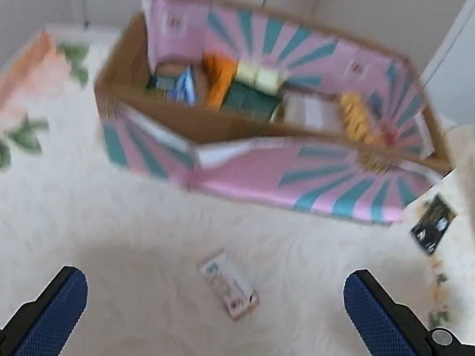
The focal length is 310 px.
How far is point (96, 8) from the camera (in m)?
1.112
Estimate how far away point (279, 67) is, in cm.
35.3
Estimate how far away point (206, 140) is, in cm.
23.2
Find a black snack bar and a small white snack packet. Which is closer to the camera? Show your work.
Black snack bar: at (432, 223), depth ≈ 30.2 cm
Small white snack packet: at (229, 292), depth ≈ 24.0 cm
Compare the depths: 24.0 < 30.2
Closer to the camera: small white snack packet
